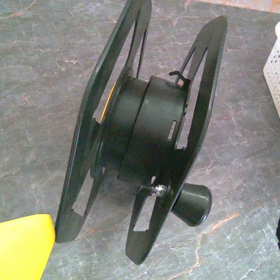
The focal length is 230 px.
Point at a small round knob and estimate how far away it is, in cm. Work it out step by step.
Location: (192, 203)
Edge pixels: (185, 222), (203, 185)
Apparent span = √((203 − 185)² + (222 − 185)²) = 41 px
True span ≈ 2.9 cm
Depth = focal length × true span / apparent span = 230 × 2.9 / 41 = 16.3 cm
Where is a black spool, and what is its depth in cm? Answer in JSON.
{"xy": [146, 134], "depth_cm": 20.0}
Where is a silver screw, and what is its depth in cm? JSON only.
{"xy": [159, 188], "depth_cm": 16.2}
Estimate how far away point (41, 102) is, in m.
0.382
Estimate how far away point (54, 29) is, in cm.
44.2
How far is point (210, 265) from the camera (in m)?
0.348
